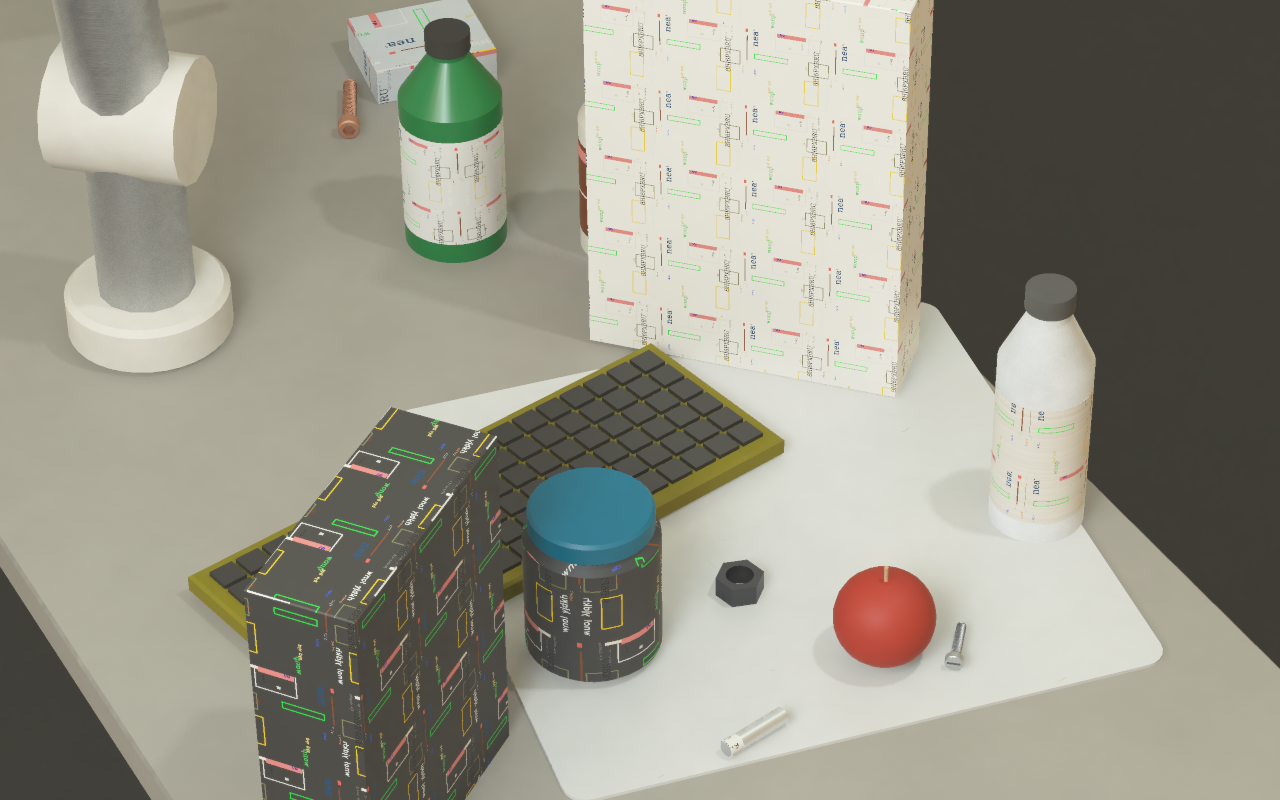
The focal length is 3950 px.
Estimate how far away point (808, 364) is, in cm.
250.9
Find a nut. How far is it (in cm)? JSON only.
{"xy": [739, 575], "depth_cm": 236.1}
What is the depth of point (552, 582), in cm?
225.0
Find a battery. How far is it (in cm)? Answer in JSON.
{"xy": [754, 732], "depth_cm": 224.8}
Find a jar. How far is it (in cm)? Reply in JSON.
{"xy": [592, 575], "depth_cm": 223.9}
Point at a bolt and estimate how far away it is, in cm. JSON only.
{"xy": [955, 654], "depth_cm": 229.5}
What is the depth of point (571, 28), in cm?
285.1
